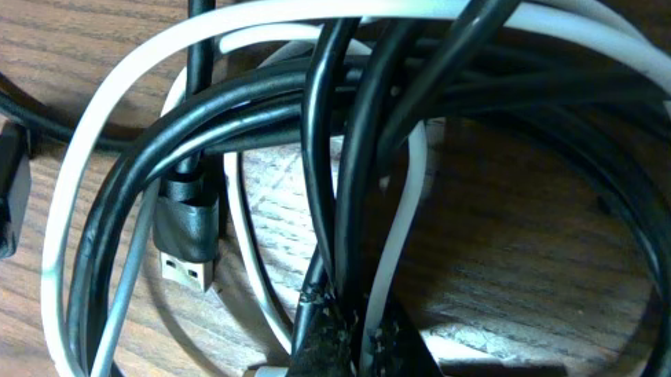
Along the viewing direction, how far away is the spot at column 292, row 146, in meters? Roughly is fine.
about 0.09 m
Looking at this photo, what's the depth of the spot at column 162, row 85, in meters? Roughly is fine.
about 0.10 m
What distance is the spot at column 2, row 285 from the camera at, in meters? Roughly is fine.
about 0.14 m
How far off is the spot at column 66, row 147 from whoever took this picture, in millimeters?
about 113 mm
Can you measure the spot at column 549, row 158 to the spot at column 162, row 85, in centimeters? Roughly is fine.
about 8 cm
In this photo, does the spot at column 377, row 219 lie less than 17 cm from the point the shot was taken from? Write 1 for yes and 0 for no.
1
